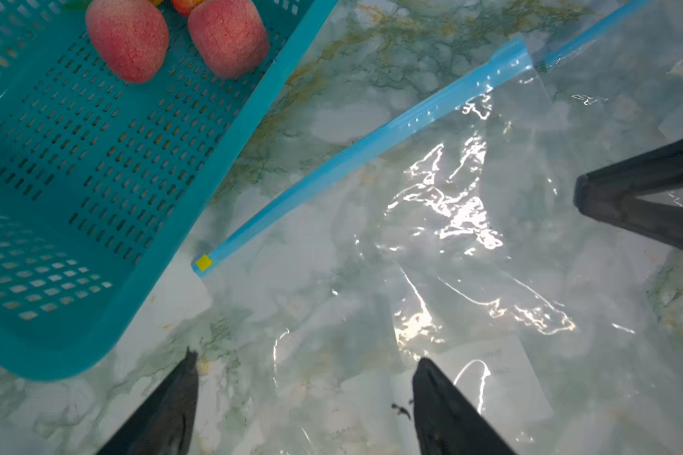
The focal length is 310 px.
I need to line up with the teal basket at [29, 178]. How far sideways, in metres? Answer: left 0.238
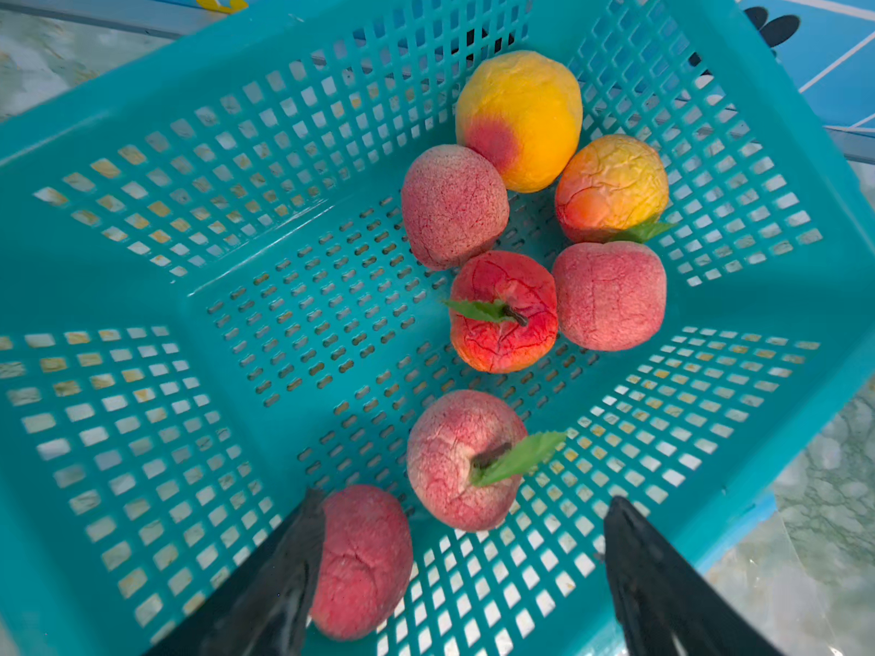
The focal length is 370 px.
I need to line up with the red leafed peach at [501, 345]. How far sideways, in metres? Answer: right 0.023
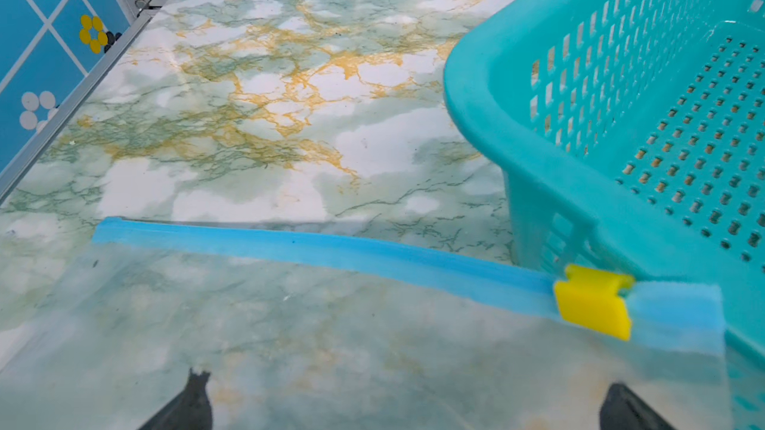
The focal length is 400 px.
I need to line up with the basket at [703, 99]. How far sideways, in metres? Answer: right 0.203
